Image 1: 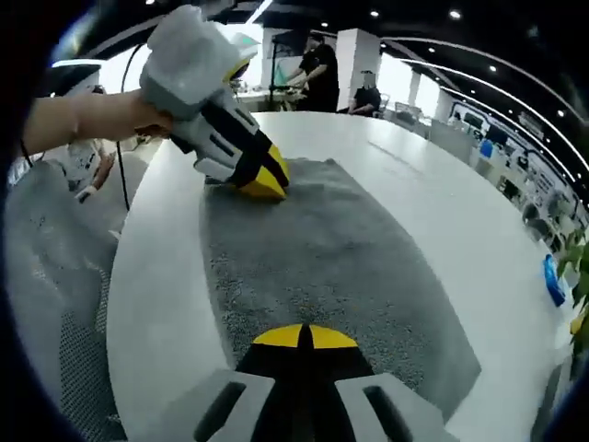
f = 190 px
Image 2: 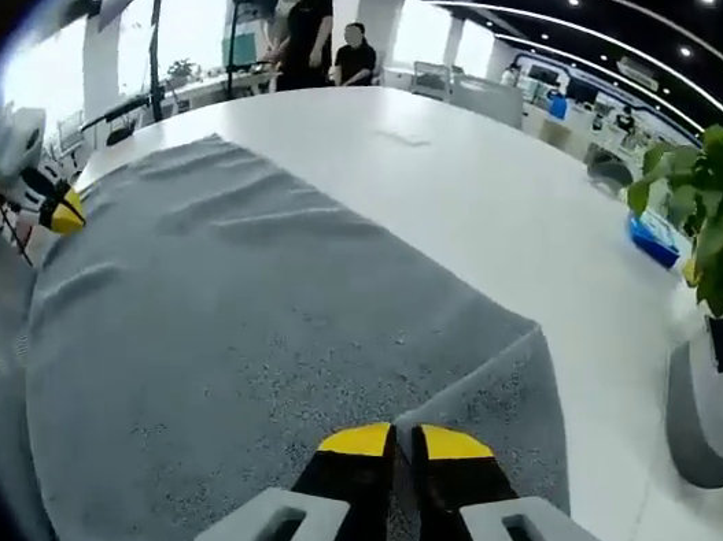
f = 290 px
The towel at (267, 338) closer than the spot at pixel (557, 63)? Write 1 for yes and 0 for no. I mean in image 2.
1

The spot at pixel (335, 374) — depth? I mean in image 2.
0.142 m

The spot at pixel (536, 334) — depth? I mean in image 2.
0.165 m

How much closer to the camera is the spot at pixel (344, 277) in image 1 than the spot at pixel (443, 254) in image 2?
0.082 m

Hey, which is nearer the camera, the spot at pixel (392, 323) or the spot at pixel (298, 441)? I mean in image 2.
The spot at pixel (298, 441)

